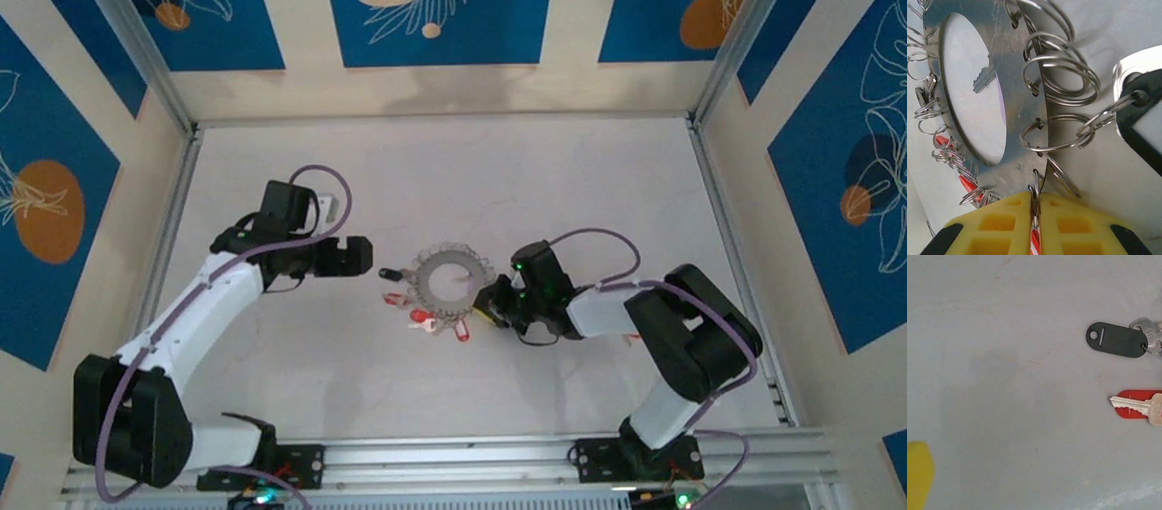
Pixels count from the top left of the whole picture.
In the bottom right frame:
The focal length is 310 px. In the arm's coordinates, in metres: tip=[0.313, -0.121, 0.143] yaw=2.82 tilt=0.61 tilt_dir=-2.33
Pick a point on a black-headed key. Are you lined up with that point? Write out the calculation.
Black-headed key: pixel (1116, 340)
Going straight down, the gripper lands at: (1032, 411)
Error right in the image: about 0.062 m
Error up in the image: about 0.050 m
Image right, in the arm's axes = (cos(yaw), sin(yaw)) = (cos(2.82), sin(2.82)) = (-0.949, 0.316)
Image up, in the arm's axes = (-sin(yaw), cos(yaw)) = (-0.316, -0.949)
Move = error right * image right + error up * image up = 0.062 * (-0.949, 0.316) + 0.050 * (-0.316, -0.949) = (-0.075, -0.028) m
New position = tip + move = (0.313, -0.121) + (-0.075, -0.028) = (0.238, -0.149) m
Length of the move = sqrt((-0.075)^2 + (-0.028)^2) = 0.080 m
Lined up (within 0.02 m)? 0.080 >= 0.02, so no
